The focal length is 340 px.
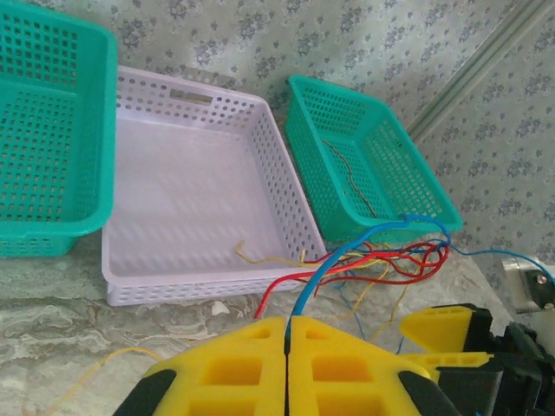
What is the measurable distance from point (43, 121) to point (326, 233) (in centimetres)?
43.8

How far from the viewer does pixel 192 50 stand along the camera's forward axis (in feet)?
1.852

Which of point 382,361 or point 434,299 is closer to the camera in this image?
point 382,361

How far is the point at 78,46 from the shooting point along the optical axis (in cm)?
46.8

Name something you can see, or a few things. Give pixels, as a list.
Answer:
- blue cable (316, 277)
- red strand (284, 276)
- cables (390, 261)

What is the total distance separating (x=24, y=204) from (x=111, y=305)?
0.506ft

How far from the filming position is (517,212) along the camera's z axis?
724mm

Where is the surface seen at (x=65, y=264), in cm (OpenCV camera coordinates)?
(-23.5, 6.1, 36.6)

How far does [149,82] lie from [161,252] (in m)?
0.257

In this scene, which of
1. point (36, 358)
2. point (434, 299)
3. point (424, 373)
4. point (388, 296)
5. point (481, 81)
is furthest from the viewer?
point (481, 81)

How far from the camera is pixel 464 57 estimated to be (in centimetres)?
77.2

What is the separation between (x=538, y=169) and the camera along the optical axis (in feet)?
2.271

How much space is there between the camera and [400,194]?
0.684m

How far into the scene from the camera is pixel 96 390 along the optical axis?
0.312 m

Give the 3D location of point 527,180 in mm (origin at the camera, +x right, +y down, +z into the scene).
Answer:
(518, -59, 709)

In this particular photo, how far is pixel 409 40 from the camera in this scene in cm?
68.6

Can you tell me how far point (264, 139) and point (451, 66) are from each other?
0.520 meters

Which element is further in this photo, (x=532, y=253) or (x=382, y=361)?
(x=532, y=253)
